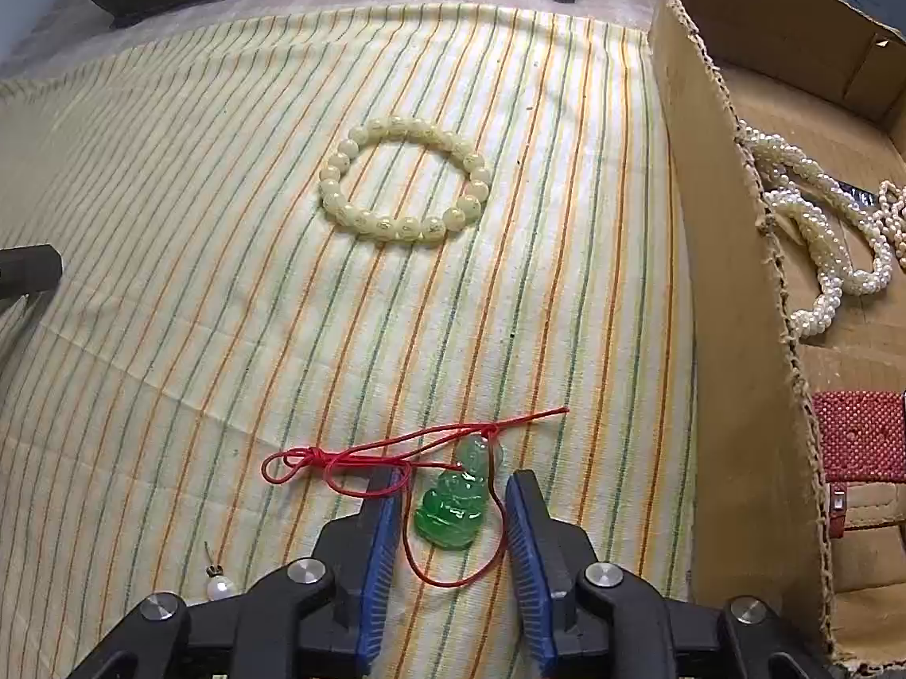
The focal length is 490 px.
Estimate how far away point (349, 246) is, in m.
0.153
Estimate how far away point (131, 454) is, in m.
0.128
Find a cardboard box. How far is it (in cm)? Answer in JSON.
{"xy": [754, 45], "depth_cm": 17.4}
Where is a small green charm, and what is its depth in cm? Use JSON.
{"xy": [449, 512], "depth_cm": 11.8}
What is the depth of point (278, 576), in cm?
7.3
